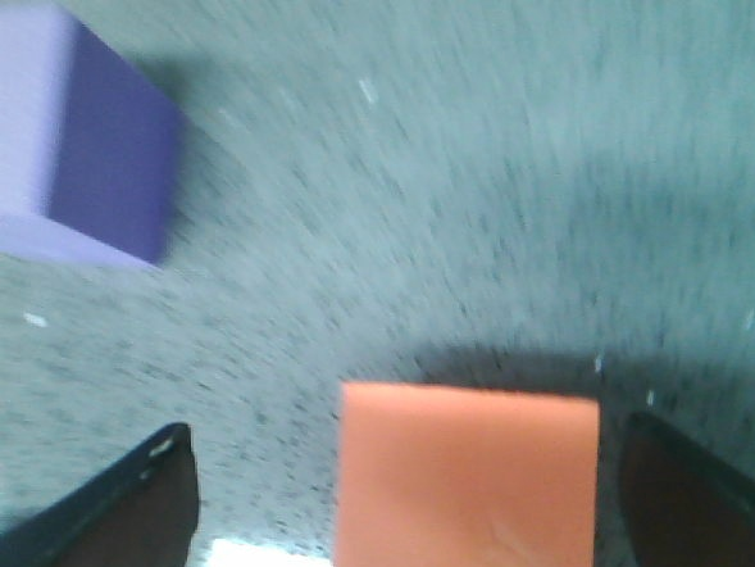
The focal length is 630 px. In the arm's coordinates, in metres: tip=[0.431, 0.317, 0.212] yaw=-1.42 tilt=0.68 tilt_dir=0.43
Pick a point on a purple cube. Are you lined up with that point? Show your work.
Purple cube: at (90, 134)
Where the gripper would land, going straight down: (449, 468)
Offset right in the image: about -0.104 m
Offset up in the image: about 0.100 m
Image right, in the arm's axes = (cos(yaw), sin(yaw)) = (cos(-1.42), sin(-1.42)) = (0.150, -0.989)
Image up, in the arm's axes = (-sin(yaw), cos(yaw)) = (0.989, 0.150)
Move = offset right * image right + offset up * image up = -0.104 * (0.150, -0.989) + 0.100 * (0.989, 0.150) = (0.083, 0.118) m
New position = tip + move = (0.431, 0.317) + (0.083, 0.118) = (0.514, 0.435) m
Length of the move = sqrt(0.083^2 + 0.118^2) = 0.144 m
Lined up (within 0.02 m)? 0.144 >= 0.02, so no
